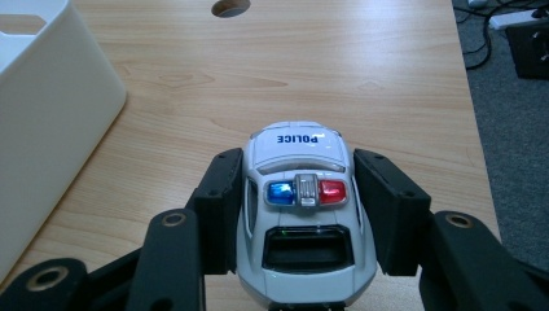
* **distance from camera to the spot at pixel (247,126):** 23.5 centimeters
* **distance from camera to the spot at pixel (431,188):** 18.6 centimeters
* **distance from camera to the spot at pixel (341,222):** 7.9 centimeters
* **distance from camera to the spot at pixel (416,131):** 21.3 centimeters
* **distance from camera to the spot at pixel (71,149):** 21.2 centimeters
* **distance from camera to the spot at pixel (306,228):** 7.9 centimeters
